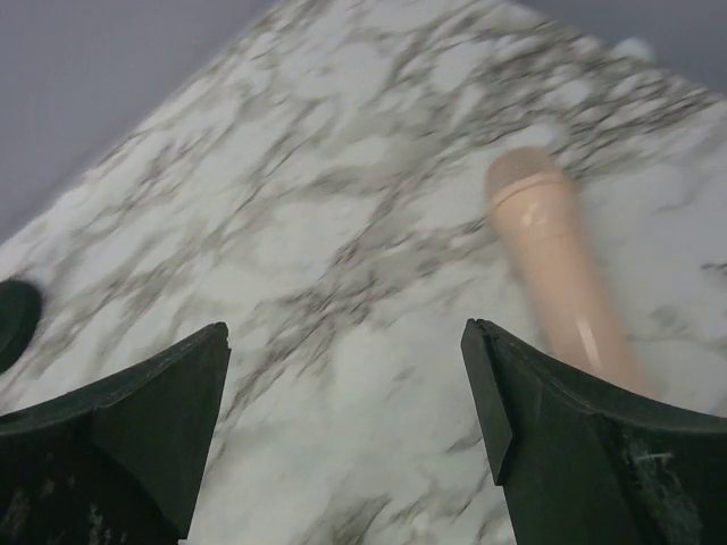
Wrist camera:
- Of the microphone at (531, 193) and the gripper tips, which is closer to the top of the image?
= The microphone at (531, 193).
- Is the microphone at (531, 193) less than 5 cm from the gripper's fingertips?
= No.
